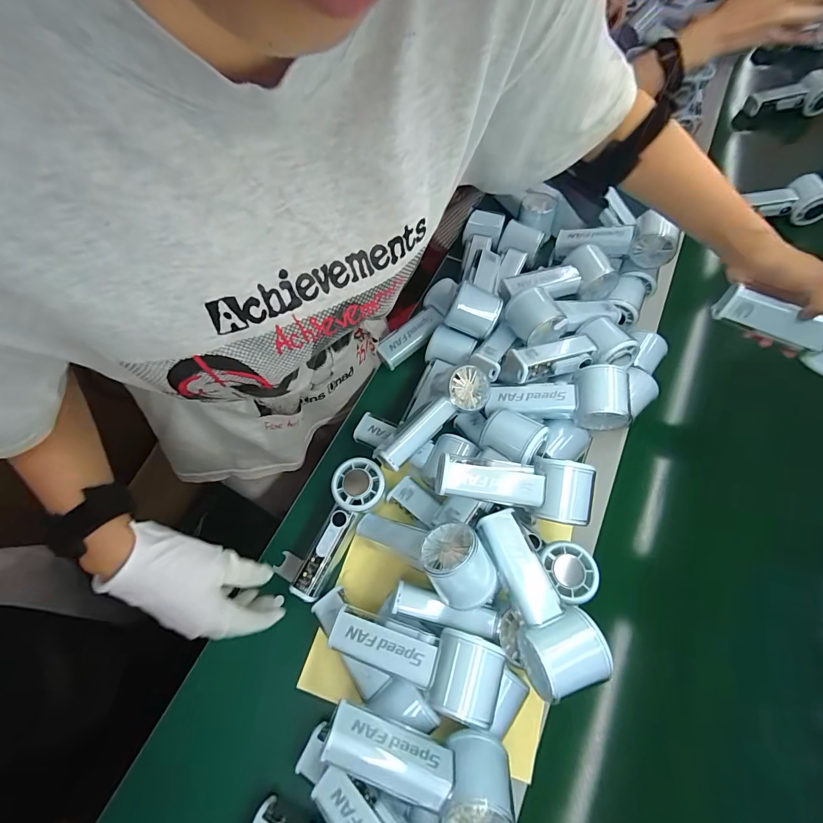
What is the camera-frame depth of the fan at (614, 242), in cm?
55.9
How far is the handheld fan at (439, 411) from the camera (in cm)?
45.3
